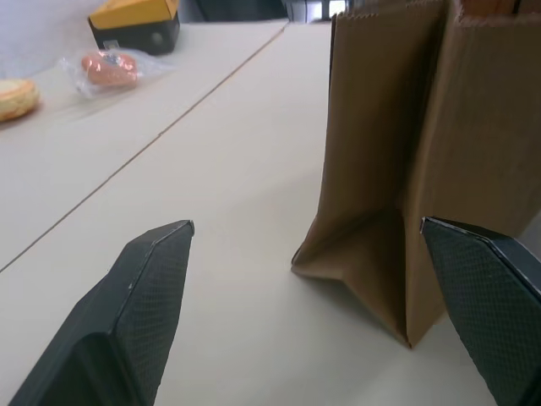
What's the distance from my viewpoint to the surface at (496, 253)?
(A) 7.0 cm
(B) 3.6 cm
(A) 7.0 cm

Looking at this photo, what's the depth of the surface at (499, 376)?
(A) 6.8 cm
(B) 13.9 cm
(A) 6.8 cm

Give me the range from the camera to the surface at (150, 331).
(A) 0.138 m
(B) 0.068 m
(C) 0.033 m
(B) 0.068 m

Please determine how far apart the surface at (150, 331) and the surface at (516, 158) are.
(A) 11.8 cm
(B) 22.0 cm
(A) 11.8 cm

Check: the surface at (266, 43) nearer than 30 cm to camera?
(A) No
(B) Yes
(A) No

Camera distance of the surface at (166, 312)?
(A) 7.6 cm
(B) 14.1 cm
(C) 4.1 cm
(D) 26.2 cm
(A) 7.6 cm

